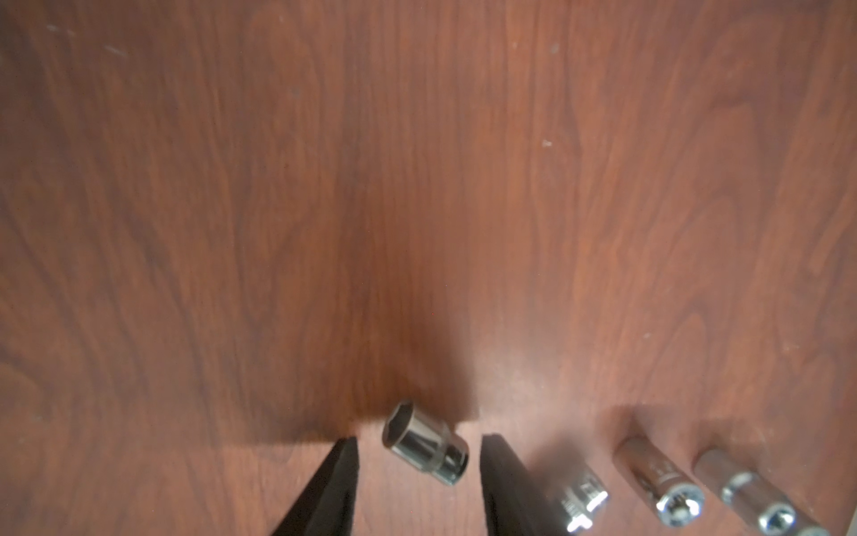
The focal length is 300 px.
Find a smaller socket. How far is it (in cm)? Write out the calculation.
Location: (418, 436)
Edges: (389, 417), (465, 469)
Size in the image = √((465 - 389)² + (469 - 417)²) = 92 px
Actual size ≈ 2.8 cm
Depth = focal length · actual size / size in the image = 300 · 2.8 / 92 = 9.1 cm
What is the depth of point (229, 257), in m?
0.09
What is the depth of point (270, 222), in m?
0.09
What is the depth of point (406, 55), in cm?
7.9
